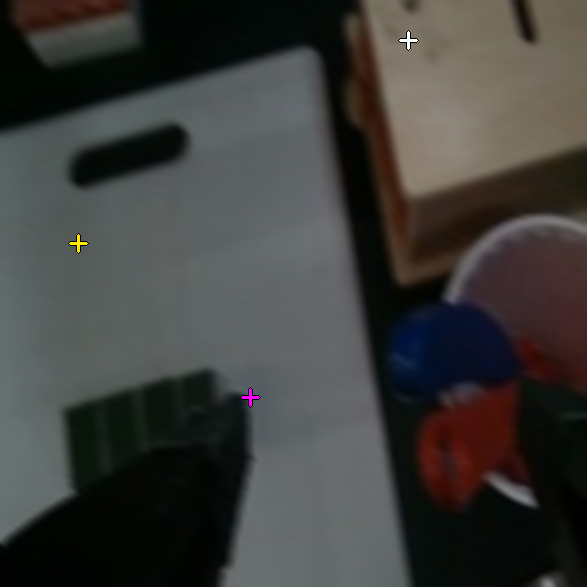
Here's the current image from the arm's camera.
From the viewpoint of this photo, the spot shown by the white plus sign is 12 inches away.
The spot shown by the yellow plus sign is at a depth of 17 inches.
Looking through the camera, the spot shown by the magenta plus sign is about 15 inches away.
